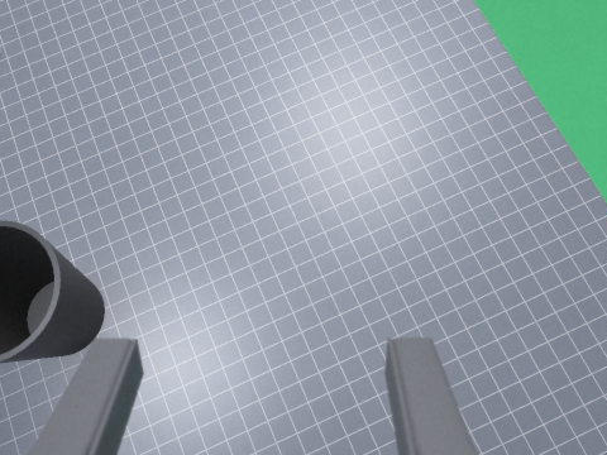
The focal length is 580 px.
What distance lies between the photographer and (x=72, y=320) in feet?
1.025

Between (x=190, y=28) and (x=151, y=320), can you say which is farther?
(x=190, y=28)

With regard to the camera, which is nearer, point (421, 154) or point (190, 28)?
point (421, 154)

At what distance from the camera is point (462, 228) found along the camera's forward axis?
0.368 metres

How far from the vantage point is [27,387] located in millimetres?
357

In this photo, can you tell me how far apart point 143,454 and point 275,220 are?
0.162 metres

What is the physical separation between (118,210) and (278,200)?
108 millimetres

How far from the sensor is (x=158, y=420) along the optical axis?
0.346 metres

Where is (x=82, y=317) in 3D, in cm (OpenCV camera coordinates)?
(-12.5, 5.1, 32.6)

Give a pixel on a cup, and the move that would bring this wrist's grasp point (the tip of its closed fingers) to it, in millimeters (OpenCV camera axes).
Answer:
(6, 298), offset (-169, 12, 209)

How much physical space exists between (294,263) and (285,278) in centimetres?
1.1

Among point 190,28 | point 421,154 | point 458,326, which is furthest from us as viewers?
point 190,28

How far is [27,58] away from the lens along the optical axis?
1.405 feet

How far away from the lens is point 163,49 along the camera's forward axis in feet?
1.386

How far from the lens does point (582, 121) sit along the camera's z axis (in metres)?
1.143

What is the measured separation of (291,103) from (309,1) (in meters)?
0.084

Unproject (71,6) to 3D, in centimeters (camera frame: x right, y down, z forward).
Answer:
(-17.7, -16.8, 43.9)

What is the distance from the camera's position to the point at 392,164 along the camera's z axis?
0.384m
